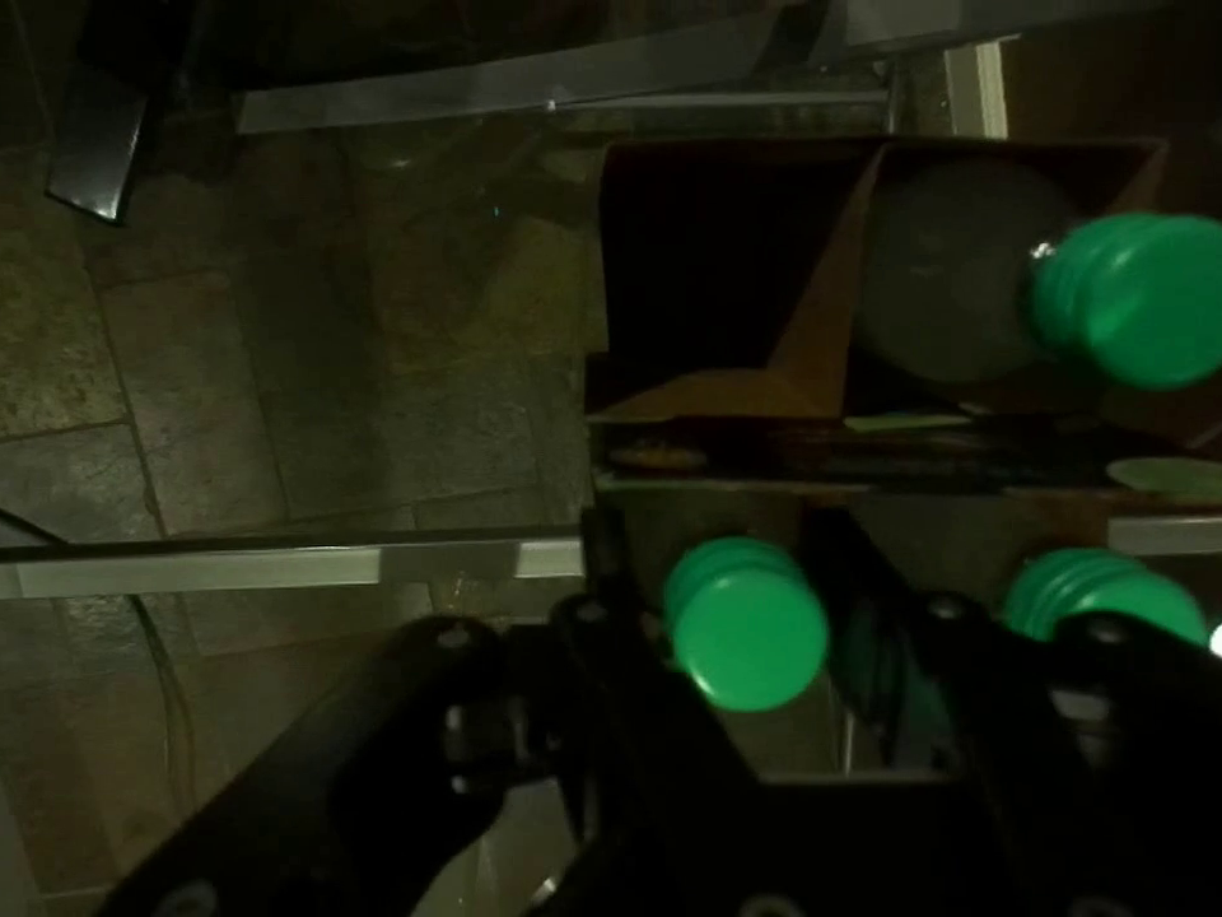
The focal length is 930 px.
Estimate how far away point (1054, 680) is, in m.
0.117
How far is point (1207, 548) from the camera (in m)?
0.342
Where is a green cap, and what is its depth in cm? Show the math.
Location: (744, 615)
Endpoints: (696, 546), (790, 698)
Span in the image = √((790 − 696)² + (698 − 546)²) = 179 px
Real span ≈ 2.9 cm
Distance = focal length × real span / span in the image = 930 × 2.9 / 179 = 15.1 cm
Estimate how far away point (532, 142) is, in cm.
99.6
